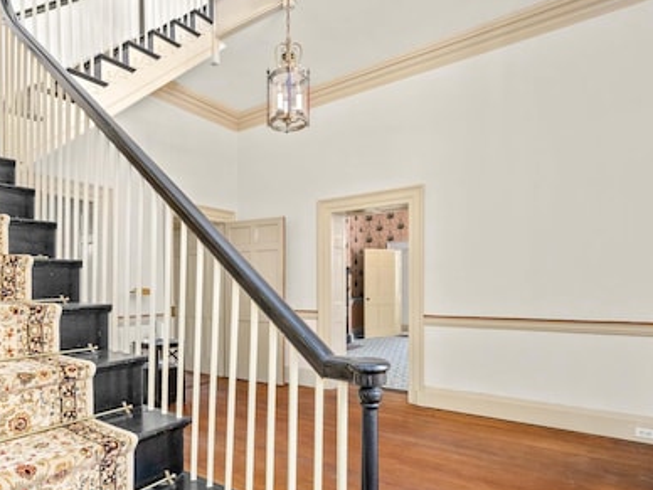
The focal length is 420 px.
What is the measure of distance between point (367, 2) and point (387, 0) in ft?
0.51

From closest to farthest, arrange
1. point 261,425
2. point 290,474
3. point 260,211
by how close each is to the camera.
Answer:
1. point 290,474
2. point 261,425
3. point 260,211

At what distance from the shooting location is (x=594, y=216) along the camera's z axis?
3.61 m

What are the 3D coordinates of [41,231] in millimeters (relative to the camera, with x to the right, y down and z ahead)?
(-1434, -70, 1916)

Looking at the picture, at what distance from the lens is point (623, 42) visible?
366 cm

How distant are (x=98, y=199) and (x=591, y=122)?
11.7 ft

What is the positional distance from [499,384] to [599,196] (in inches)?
64.0

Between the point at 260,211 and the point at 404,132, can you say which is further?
the point at 260,211

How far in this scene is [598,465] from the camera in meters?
2.86

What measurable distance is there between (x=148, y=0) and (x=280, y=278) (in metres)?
2.96

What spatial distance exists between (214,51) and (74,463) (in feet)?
11.3

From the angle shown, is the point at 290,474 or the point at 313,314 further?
the point at 313,314

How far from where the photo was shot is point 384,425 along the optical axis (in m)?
3.44

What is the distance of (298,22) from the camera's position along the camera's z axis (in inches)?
151

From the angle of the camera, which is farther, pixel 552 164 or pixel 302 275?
pixel 302 275

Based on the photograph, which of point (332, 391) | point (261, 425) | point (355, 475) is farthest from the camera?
point (332, 391)

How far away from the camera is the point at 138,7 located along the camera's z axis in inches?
140

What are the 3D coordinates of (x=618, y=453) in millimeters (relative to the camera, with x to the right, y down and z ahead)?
(1855, 1386, 3076)

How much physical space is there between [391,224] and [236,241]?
5.44 metres

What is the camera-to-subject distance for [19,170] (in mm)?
2183

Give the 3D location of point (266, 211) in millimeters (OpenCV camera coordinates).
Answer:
(-779, -395, 5179)

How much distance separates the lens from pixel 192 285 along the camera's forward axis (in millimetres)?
5324

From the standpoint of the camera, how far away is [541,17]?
3873 mm
